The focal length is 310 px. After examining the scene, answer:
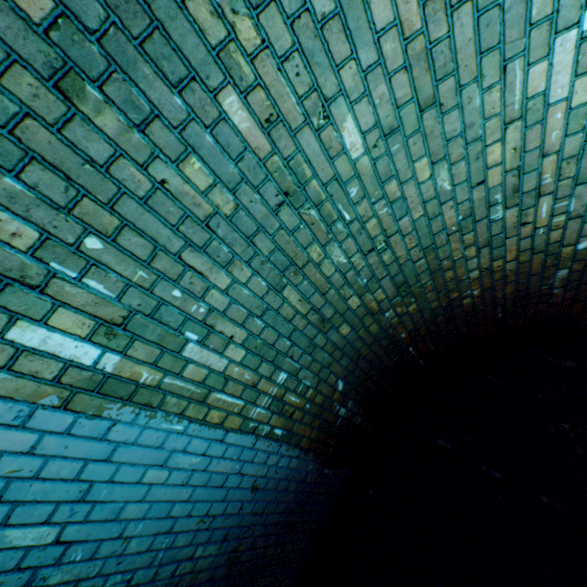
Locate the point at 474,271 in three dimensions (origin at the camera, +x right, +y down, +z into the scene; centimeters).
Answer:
(148, -17, 251)

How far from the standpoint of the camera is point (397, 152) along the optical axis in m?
1.59

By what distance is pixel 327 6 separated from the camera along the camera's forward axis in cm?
111

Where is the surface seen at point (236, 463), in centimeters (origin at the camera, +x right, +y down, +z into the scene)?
(-38, 113, 201)

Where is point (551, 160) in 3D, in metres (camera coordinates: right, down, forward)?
(1.45, -0.75, 1.73)

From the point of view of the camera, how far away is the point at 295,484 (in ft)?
8.62

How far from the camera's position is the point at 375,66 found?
1.29 metres

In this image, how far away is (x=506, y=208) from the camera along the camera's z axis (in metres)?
2.01

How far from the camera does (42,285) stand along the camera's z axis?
1.06 m

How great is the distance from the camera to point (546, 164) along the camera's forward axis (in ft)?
5.75

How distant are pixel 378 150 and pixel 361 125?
170mm

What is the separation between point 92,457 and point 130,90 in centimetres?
146

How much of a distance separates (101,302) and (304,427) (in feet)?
6.10

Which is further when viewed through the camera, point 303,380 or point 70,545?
point 303,380

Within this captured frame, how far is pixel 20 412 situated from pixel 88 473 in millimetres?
431

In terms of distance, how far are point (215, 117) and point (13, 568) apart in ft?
6.39

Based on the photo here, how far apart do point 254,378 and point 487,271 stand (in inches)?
81.8

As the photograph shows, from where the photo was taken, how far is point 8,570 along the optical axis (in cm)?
120

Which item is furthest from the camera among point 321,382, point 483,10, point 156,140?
point 321,382

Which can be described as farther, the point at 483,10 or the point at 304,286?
the point at 304,286

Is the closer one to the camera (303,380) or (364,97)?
(364,97)

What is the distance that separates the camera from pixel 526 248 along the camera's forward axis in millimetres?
2333

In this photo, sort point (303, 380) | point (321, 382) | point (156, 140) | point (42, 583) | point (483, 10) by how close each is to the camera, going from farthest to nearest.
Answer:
1. point (321, 382)
2. point (303, 380)
3. point (42, 583)
4. point (483, 10)
5. point (156, 140)
